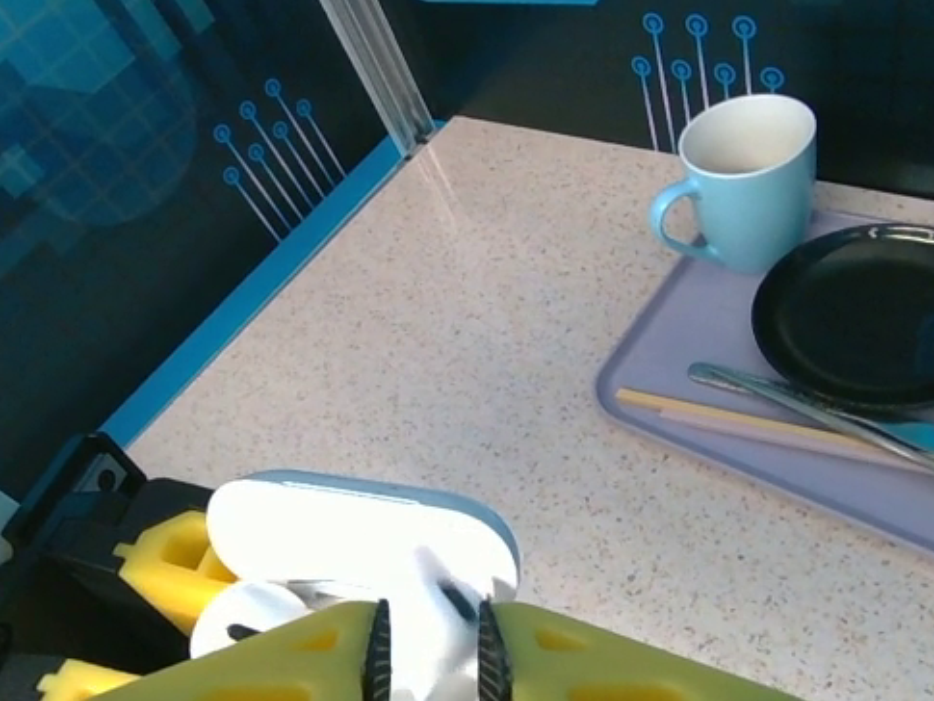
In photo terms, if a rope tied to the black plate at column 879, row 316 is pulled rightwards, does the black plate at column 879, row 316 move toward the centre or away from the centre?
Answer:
away from the centre
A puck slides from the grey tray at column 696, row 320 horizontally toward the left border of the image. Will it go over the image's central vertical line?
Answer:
yes
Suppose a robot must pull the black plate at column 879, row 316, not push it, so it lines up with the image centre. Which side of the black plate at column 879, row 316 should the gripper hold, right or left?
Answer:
left
